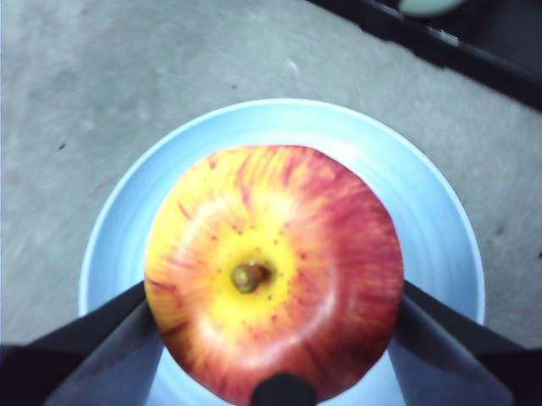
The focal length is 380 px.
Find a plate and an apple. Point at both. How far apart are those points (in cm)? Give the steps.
Plate: pixel (441, 254), depth ≈ 20.4 cm
Apple: pixel (273, 262), depth ≈ 9.0 cm
Offset in the image plane ≈ 8.9 cm
Depth offset = 20.4 - 9.0 = 11.4 cm
Total distance = √(offset in the image plane² + depth offset²) = √(8.9² + 11.4²) = 14.5 cm
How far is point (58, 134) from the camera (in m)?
0.260
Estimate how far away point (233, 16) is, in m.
0.295
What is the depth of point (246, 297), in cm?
9.0
